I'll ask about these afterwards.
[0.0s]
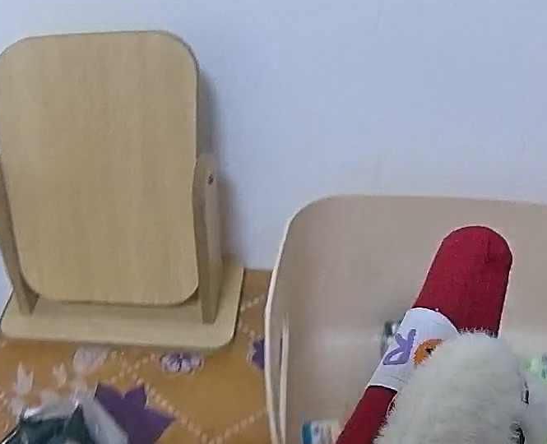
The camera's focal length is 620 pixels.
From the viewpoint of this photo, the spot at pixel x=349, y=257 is 0.383 m away.
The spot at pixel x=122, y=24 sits 0.383 m from the camera.
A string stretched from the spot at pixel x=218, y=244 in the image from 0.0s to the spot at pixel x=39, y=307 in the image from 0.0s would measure 0.152 m.
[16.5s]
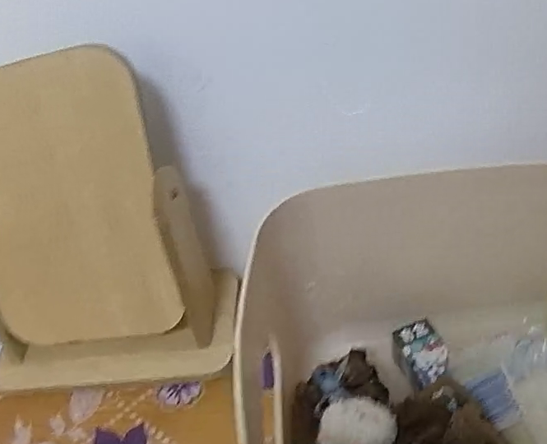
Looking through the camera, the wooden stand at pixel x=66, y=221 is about 0.362 m away.
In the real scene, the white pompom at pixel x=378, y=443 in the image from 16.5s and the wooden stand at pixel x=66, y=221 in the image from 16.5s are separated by 0.225 m, point to point.
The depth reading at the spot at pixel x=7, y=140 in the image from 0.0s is 0.383 m.
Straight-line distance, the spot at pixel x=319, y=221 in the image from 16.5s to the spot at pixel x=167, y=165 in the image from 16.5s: 0.115 m.
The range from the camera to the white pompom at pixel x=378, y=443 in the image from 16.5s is 0.261 m.
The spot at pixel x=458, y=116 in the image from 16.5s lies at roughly 0.360 m from the camera.
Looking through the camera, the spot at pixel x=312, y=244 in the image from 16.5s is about 0.340 m away.
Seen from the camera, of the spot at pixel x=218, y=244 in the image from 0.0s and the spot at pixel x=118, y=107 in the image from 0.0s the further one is the spot at pixel x=218, y=244 in the image from 0.0s.
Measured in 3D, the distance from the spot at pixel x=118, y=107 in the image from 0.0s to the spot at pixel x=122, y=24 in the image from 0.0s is 0.061 m.
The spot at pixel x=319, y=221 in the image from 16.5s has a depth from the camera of 0.332 m.
